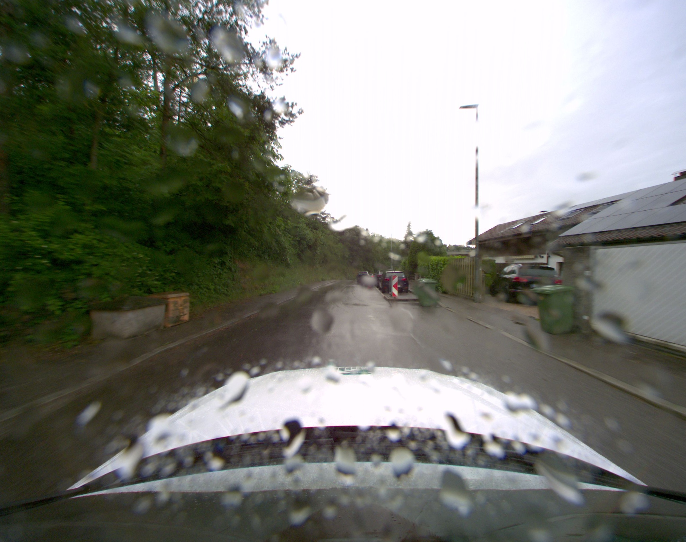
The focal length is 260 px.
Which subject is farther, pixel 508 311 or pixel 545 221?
pixel 545 221

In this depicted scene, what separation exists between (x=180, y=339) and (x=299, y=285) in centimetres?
1567

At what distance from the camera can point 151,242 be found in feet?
27.2

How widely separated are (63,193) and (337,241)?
59779mm

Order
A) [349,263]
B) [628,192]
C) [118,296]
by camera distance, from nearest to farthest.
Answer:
1. [118,296]
2. [628,192]
3. [349,263]

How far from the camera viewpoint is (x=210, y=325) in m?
6.86

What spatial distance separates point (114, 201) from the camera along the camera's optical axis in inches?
263

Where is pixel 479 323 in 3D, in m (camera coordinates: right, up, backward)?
(3.60, -1.46, -7.04)

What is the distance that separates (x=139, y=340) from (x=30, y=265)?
228 cm

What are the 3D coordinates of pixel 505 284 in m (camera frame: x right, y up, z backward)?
(6.98, -0.65, -11.35)

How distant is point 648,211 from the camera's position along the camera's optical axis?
444 inches

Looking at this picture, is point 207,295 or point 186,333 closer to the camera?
point 186,333

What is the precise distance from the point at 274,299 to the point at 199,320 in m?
5.25

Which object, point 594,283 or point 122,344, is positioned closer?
point 122,344

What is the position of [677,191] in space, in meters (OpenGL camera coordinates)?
(14.86, 3.48, -11.58)

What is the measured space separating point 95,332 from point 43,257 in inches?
68.5

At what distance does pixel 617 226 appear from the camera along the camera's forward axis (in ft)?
37.4

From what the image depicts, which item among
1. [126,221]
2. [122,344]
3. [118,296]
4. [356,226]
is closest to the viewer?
[122,344]

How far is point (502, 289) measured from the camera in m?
11.9

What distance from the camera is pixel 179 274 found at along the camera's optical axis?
28.2 ft

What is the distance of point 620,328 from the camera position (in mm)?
5083

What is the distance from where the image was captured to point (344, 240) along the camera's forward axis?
7277 centimetres

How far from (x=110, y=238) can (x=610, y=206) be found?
2213 centimetres
